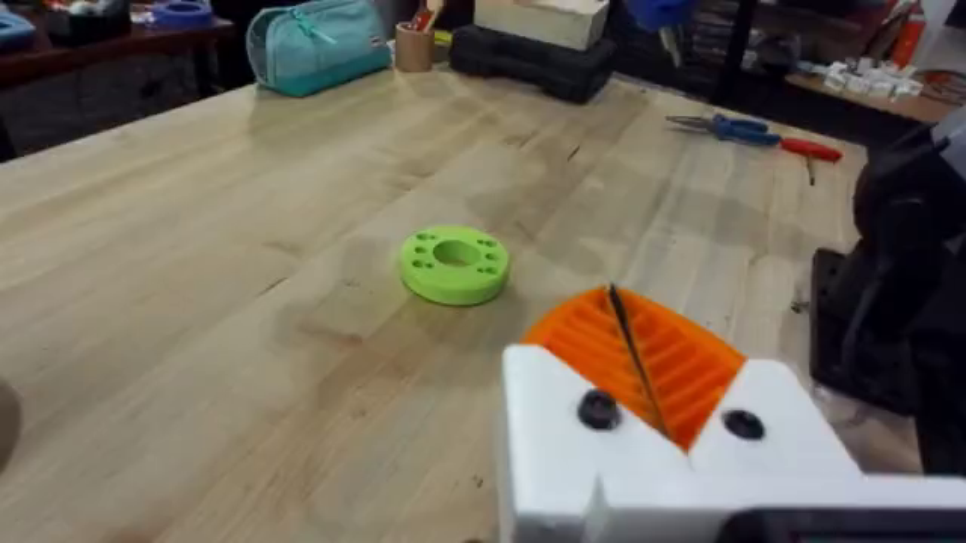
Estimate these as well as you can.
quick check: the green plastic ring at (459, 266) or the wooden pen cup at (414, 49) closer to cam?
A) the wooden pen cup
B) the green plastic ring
B
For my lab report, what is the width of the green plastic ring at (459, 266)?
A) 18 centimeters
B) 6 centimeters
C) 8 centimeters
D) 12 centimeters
C
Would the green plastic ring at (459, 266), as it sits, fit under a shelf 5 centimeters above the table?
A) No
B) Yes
B
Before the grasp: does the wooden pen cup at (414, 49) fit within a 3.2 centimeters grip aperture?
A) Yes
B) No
B
